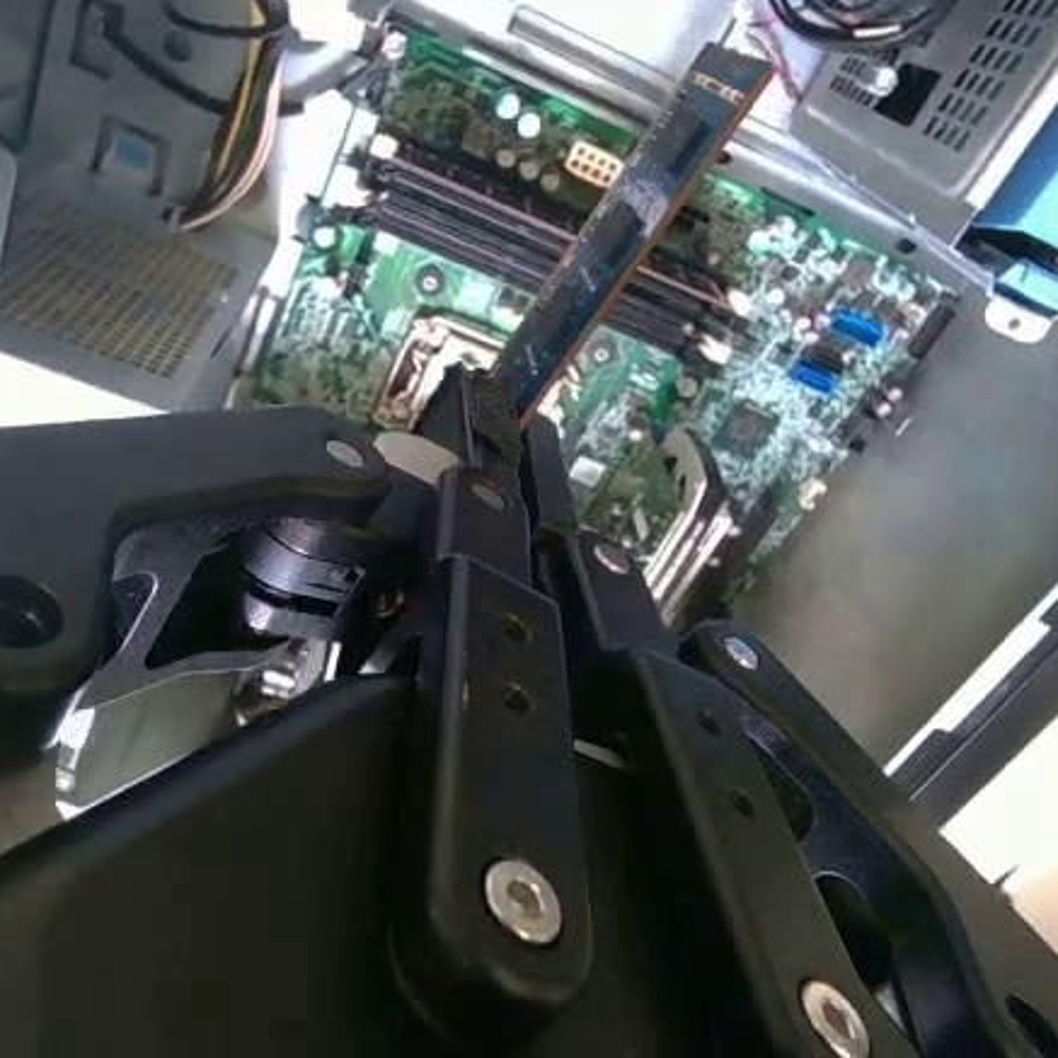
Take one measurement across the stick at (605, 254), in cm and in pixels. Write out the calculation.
Physical size: about 6.1 cm
Edges: (510, 394), (741, 57)
Size in pixels = sqrt((741 - 510)^2 + (394 - 57)^2) = 409 px
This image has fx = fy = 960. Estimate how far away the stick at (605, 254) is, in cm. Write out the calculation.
Depth = focal length * physical size / size in pixels = 960 * 6.1 / 409 = 14.3 cm
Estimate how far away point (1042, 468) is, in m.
0.306
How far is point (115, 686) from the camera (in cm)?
9.1
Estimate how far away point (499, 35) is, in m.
0.336
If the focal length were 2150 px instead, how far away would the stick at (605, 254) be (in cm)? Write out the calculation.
Depth = focal length * physical size / size in pixels = 2150 * 6.1 / 409 = 32.1 cm
